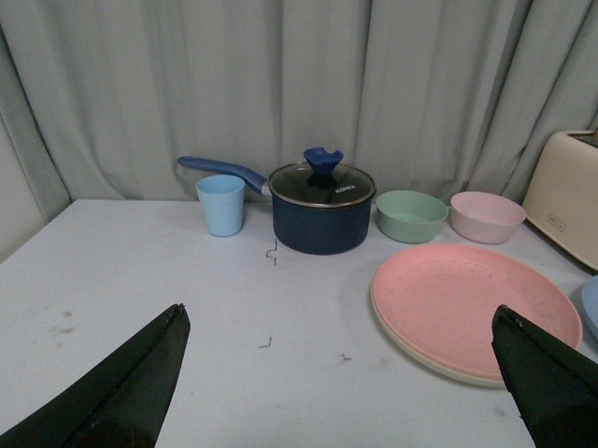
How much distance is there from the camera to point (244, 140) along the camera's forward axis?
24.76 inches

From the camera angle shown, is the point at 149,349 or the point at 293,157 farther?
the point at 293,157

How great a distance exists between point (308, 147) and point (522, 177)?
0.394 meters

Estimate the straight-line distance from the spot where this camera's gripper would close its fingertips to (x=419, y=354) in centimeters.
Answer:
32.2

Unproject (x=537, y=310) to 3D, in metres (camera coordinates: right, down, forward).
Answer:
(0.290, 0.098, 0.449)

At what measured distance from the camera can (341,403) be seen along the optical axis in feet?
1.186

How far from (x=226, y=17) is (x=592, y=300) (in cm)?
62.6

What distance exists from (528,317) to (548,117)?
36.0cm

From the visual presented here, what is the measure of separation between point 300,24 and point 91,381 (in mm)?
552

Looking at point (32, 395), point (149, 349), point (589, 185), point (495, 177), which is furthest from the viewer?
point (495, 177)

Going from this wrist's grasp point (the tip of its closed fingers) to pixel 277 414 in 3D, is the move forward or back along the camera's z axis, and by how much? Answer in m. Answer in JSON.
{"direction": "forward", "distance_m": 0.249}

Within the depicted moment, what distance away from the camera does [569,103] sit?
1.939 feet

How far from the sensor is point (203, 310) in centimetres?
46.9

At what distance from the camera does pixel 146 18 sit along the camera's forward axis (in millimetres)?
519

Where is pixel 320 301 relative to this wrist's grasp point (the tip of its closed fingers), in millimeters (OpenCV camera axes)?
(20, 72, 384)

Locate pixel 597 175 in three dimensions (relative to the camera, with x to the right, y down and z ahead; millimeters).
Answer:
(424, -78, 525)

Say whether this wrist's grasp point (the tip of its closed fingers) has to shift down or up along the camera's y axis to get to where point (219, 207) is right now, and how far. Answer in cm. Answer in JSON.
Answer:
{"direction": "up", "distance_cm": 5.5}

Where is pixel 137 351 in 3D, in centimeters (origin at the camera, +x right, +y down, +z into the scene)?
(-3.4, 2.6, 7.9)

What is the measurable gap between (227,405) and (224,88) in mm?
446

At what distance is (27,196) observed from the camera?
605 millimetres

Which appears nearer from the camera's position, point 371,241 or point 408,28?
point 408,28

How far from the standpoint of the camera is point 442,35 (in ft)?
1.788

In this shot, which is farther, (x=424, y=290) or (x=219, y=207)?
(x=219, y=207)

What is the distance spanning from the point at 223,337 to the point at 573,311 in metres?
0.398

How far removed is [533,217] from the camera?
65.1cm

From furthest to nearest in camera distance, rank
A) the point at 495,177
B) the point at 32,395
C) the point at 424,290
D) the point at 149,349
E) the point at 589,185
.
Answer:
1. the point at 495,177
2. the point at 589,185
3. the point at 424,290
4. the point at 32,395
5. the point at 149,349

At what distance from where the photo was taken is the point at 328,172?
22.53 inches
